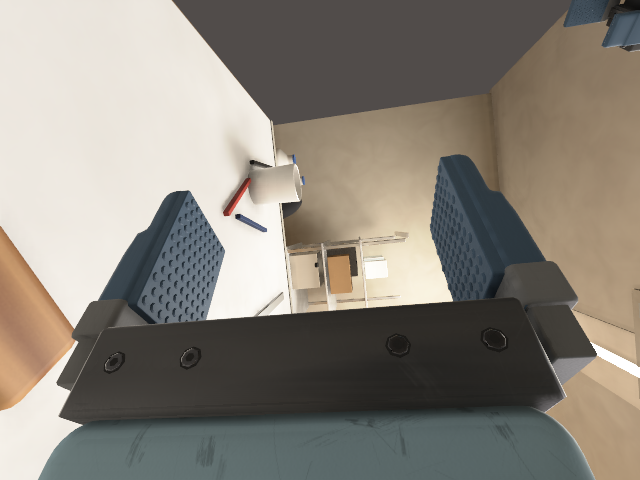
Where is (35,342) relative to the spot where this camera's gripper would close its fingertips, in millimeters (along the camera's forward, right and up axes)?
(59, -172, -75)

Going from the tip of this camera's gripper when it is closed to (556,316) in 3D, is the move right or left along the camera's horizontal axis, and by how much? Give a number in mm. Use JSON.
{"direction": "right", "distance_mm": 52}

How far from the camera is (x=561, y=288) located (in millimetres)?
69

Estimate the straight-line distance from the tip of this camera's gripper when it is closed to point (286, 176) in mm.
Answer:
596

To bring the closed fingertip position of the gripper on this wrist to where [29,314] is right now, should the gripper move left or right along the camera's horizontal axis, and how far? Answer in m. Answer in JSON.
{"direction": "left", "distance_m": 0.174}

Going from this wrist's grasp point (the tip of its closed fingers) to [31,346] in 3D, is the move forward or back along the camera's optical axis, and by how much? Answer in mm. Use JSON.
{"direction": "forward", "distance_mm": 57}

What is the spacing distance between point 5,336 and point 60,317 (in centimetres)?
3.3

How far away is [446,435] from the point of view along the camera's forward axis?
49 mm

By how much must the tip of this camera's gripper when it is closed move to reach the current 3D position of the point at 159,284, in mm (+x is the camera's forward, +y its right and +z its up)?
(-32, -50, -27)

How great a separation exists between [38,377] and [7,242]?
0.084 meters

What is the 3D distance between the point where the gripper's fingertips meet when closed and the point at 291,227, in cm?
425.7

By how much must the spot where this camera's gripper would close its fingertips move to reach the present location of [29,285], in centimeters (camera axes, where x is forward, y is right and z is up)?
(5.9, -17.5, -4.0)

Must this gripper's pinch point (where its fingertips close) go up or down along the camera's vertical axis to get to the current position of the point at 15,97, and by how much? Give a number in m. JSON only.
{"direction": "up", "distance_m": 0.093}

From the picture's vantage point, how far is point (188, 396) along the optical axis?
0.199ft

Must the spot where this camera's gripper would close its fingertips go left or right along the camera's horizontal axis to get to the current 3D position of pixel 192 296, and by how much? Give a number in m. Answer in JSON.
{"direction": "left", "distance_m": 0.047}

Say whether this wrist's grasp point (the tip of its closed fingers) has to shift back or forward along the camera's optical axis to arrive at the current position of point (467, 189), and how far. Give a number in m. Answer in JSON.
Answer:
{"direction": "back", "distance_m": 0.034}

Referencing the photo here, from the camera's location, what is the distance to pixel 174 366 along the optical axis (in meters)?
0.065

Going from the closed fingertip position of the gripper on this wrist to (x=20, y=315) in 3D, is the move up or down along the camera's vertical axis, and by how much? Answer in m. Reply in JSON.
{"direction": "down", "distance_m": 0.057}

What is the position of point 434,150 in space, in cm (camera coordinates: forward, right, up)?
(409.8, 150.6, 117.7)
